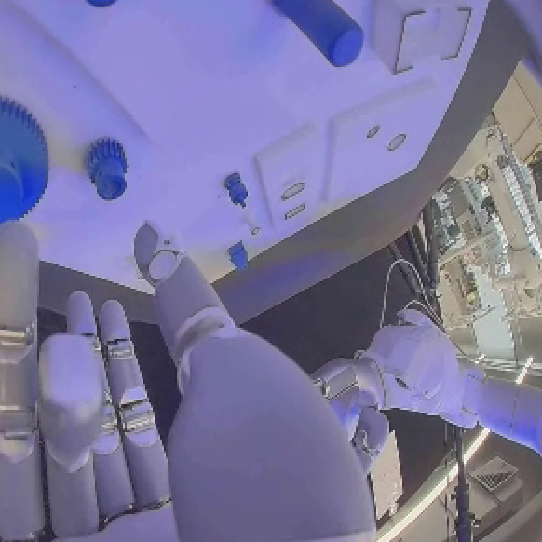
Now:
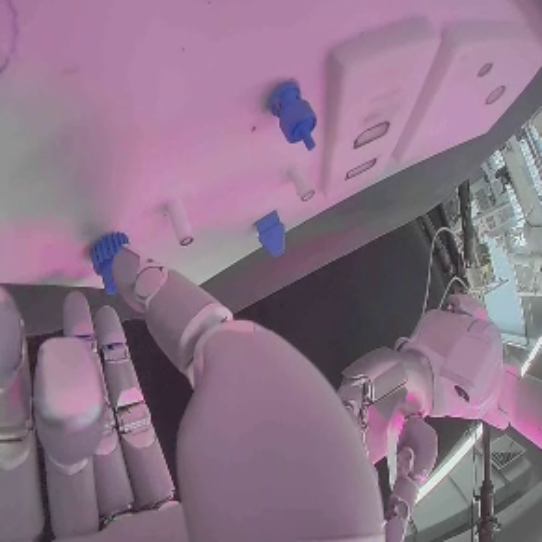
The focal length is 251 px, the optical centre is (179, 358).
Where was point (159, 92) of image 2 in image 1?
[169, 183]
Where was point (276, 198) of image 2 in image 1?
[239, 233]
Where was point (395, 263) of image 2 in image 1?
[365, 289]
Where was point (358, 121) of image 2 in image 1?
[280, 185]
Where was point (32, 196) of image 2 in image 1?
[104, 223]
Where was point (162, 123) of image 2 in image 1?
[170, 196]
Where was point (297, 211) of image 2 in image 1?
[253, 243]
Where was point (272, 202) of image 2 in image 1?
[237, 235]
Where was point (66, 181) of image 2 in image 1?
[121, 219]
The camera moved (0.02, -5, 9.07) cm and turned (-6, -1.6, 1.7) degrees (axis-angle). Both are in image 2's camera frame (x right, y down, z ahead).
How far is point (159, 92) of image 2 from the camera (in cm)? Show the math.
Match in image 1: (169, 183)
Lens distortion: too large to triangulate
Estimated depth ~ 6.3 cm
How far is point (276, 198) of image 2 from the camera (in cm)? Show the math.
Match in image 1: (239, 233)
Lens distortion: too large to triangulate
Estimated depth ~ 16.2 cm
